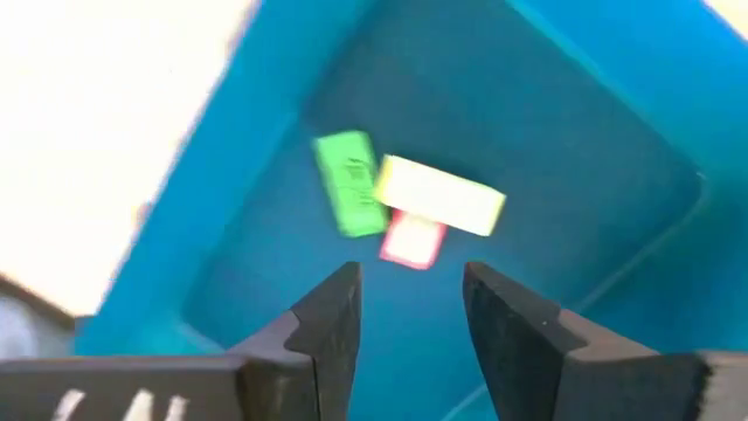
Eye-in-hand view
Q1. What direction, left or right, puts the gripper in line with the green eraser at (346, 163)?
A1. left

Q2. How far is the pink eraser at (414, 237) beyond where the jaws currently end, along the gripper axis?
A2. about 6.6 centimetres

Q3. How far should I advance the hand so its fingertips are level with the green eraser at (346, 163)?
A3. about 6.8 centimetres

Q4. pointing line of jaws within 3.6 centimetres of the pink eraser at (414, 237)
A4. yep

